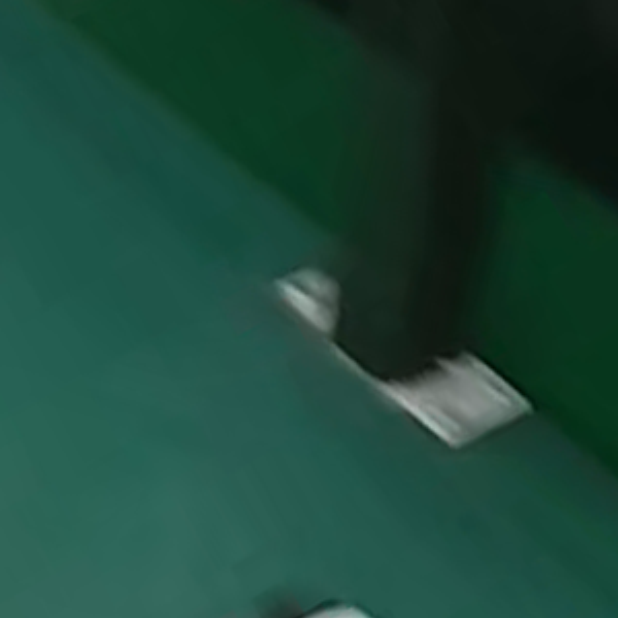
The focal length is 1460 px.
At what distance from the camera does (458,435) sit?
52.7 cm

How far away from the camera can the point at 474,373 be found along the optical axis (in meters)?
0.547

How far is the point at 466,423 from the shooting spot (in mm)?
526

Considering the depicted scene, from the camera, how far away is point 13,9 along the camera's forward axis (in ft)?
2.832

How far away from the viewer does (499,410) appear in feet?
1.739

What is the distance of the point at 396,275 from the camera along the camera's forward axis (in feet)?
1.813

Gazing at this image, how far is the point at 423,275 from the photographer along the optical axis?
548mm
